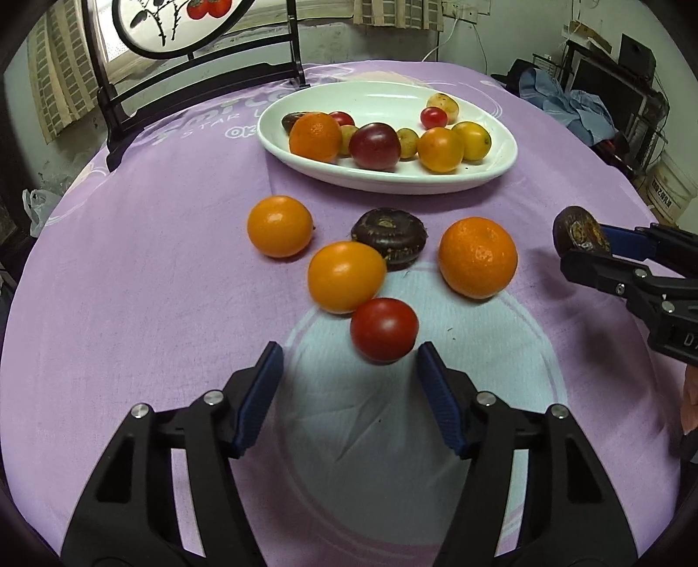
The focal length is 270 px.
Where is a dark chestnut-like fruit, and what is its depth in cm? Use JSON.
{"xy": [388, 237], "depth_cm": 14.2}
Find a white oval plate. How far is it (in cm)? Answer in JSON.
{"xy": [488, 174], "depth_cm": 15.7}
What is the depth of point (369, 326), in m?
0.11
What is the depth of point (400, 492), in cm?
8.7
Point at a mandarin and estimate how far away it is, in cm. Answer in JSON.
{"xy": [477, 257], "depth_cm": 11.7}
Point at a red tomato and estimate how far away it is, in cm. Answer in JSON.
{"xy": [383, 329], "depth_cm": 10.8}
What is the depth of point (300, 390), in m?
0.12
